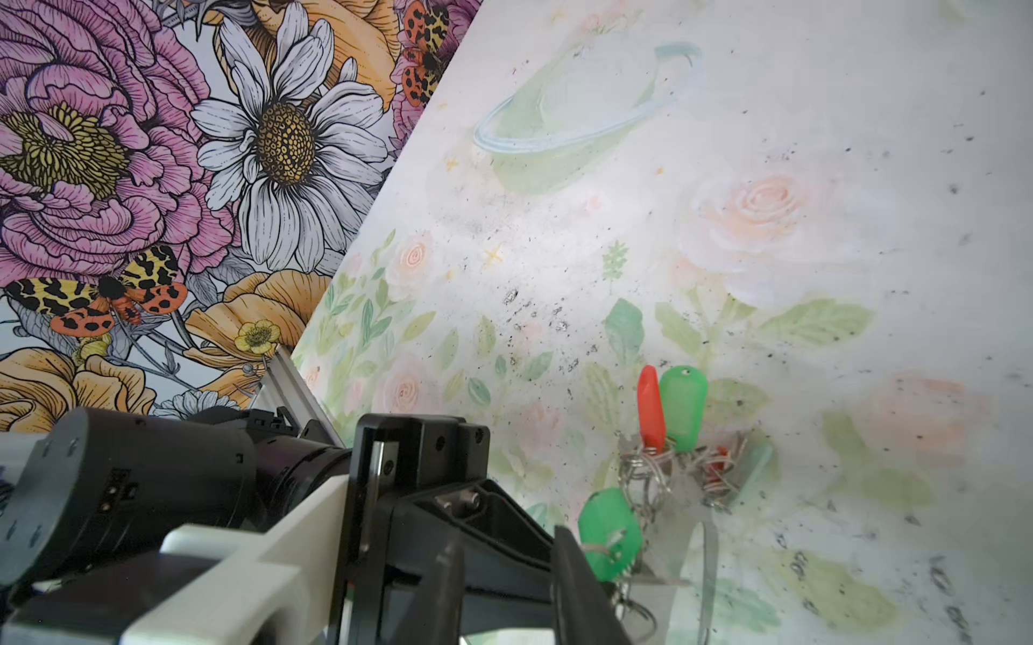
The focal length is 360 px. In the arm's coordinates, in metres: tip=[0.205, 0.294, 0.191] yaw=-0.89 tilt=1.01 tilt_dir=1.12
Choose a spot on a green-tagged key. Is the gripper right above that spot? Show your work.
Green-tagged key: at (622, 545)
Going straight down, the gripper lands at: (663, 521)
Gap right in the picture ≈ 0.017 m, ignoring height (the point only appears left of the landing spot because of the viewpoint)
Gap up in the picture ≈ -0.002 m
Picture right, in the arm's axes = (cos(yaw), sin(yaw)) = (cos(-0.89), sin(-0.89)) = (0.629, -0.777)
Picture up, in the arm's axes = (-sin(yaw), cos(yaw)) = (0.777, 0.629)
Move = gap right · picture right + gap up · picture up = 0.017 · (0.629, -0.777) + (-0.002) · (0.777, 0.629) = (0.009, -0.014) m
Goal = tip + move = (0.205, 0.294) + (0.009, -0.014) = (0.214, 0.280) m
Length of the move = √(0.009² + (-0.014)²) = 0.017 m
Lined up (within 0.02 m)? 0.017 < 0.02, so yes
